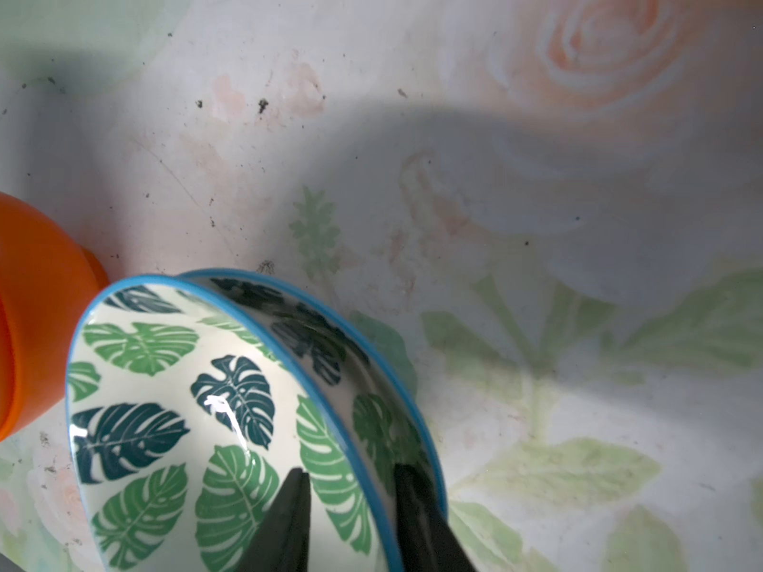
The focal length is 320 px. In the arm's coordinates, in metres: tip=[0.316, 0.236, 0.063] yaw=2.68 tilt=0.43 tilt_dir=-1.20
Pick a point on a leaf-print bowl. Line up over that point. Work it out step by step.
Leaf-print bowl: pixel (226, 384)
Going straight down, the gripper lands at: (382, 398)
Error right in the image ≈ -0.063 m
Error up in the image ≈ 0.006 m
Image right, in the arm's axes = (cos(yaw), sin(yaw)) = (cos(2.68), sin(2.68)) = (-0.895, 0.445)
Image up, in the arm's axes = (-sin(yaw), cos(yaw)) = (-0.445, -0.895)
Move = error right × image right + error up × image up = -0.063 × (-0.895, 0.445) + 0.006 × (-0.445, -0.895) = (0.054, -0.033) m
Goal = tip + move = (0.316, 0.236) + (0.054, -0.033) = (0.370, 0.203) m
Distance to move = √(0.054² + (-0.033)²) = 0.063 m
Lined up to begin with (within 0.02 m)? 0.063 ≥ 0.02, so no
